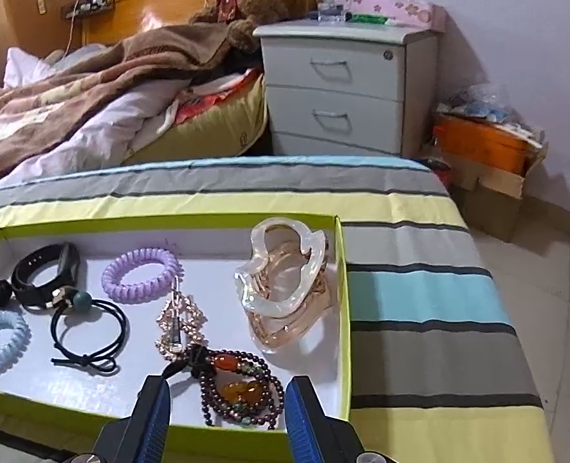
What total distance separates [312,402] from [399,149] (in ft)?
3.112

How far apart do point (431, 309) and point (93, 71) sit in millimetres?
1395

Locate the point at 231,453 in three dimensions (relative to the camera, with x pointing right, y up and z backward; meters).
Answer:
(-0.021, -0.094, -0.148)

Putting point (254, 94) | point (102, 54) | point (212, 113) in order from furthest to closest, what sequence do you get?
point (102, 54) > point (254, 94) > point (212, 113)

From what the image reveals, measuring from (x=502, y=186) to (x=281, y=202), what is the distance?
934 mm

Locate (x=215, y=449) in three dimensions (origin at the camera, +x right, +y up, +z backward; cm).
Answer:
(-2.7, -9.1, -14.6)

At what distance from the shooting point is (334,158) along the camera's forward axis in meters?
0.406

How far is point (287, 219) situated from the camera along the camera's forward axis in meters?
0.252

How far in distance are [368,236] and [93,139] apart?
24.41 inches

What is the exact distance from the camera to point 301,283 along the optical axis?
0.196 m

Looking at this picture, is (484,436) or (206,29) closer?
(484,436)

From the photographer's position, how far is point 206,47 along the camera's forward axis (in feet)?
3.631

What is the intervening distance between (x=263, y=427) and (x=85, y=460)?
0.368 feet

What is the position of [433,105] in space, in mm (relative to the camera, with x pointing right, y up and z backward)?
(491, 419, -1186)

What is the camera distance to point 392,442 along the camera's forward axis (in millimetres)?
159

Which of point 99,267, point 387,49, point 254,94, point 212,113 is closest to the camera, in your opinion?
point 99,267

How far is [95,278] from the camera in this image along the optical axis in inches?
10.15

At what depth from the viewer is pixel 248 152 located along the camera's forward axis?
1.134 m

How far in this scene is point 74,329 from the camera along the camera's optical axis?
0.217m

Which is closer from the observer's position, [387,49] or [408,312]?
[408,312]

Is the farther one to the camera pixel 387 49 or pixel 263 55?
pixel 263 55

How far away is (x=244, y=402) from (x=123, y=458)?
107 mm

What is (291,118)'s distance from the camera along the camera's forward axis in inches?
42.33
